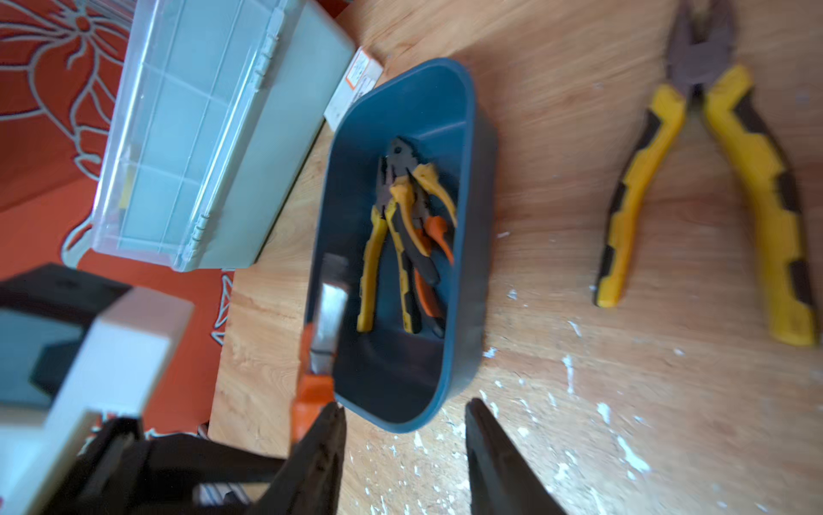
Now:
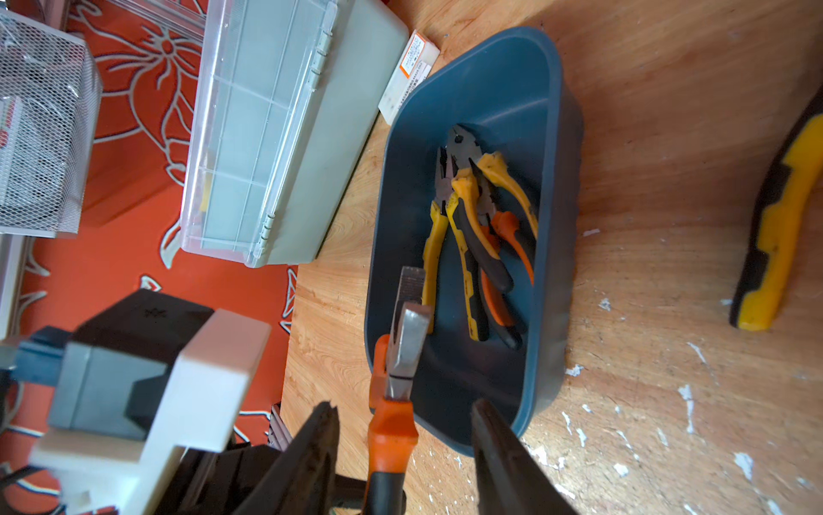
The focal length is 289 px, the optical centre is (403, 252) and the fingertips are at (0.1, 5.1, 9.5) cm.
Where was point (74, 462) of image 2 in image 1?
out of view
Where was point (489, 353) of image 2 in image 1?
[422, 344]
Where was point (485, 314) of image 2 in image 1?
[417, 308]
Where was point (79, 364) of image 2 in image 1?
out of view
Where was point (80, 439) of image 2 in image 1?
out of view
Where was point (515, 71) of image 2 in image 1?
[443, 95]
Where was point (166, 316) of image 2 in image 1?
[80, 288]
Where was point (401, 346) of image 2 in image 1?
[321, 320]
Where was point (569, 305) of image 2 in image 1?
[485, 297]
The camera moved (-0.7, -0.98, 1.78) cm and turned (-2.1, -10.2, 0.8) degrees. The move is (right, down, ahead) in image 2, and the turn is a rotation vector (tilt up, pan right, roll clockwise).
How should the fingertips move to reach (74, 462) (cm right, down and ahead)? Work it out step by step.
In image 1: out of view, so can't triangulate
Depth ≈ 8.8 cm
Right of the camera ≈ -10.0 cm
Down from the camera ≈ 6.0 cm
Offset = (right, down, depth) − fingertips = (-10.0, 6.0, 8.8) − (0.1, 5.1, 9.5) = (-10.1, 0.9, -0.7) cm
Between the fingers? no
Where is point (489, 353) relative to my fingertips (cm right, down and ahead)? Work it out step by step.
In image 1: (422, 344)
Lens distortion: small
With the camera's turn undone = (422, 344) rotated by (2.1, 10.2, -0.8) degrees = (476, 334)
Shift in y = 334 − 353 = -19 px
Pixels from centre = 334 − 252 = 82 px
Depth = (focal length × move down − pixels from centre × move ahead) / shift = (289 × (-0.98) − 82 × 1.78) / (-19) = (-283.22 − 145.96) / (-19) = -429.18 / (-19) = 22.6 cm
Right of the camera ≈ 6.8 cm
Down from the camera ≈ 7.4 cm
Offset = (right, down, depth) − fingertips = (6.8, 7.4, 22.6) − (0.1, 5.1, 9.5) = (6.7, 2.3, 13.1) cm
Between the fingers? no
